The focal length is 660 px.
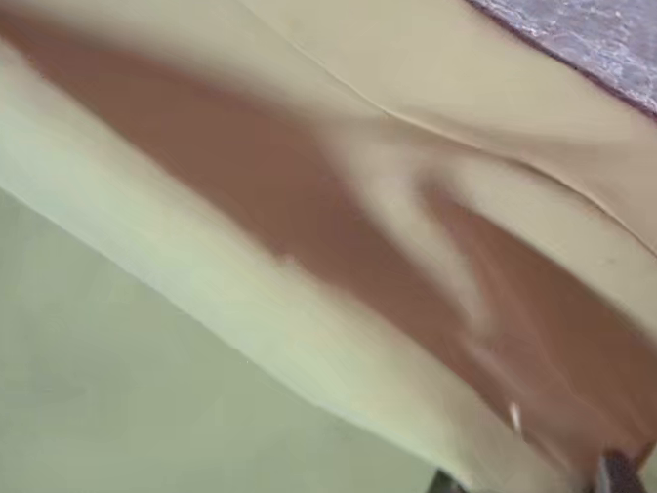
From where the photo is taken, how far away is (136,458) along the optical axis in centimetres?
22.3

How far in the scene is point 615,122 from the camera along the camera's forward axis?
209mm

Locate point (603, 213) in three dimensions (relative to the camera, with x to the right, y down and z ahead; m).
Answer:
(0.084, -0.008, 0.192)

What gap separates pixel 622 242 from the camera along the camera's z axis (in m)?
0.185

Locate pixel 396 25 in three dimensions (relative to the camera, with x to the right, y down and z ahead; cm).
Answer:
(2.7, -8.2, 25.9)

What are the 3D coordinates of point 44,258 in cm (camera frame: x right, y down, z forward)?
(-9.1, 0.1, 26.4)

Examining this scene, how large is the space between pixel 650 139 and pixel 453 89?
0.075 metres

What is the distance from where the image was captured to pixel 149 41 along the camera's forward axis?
297 millimetres

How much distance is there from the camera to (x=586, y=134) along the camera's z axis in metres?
0.211

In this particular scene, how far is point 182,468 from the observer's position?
21.6cm

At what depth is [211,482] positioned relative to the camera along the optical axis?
0.692 ft

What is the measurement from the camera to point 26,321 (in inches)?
10.11

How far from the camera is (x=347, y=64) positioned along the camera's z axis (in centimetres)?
25.9
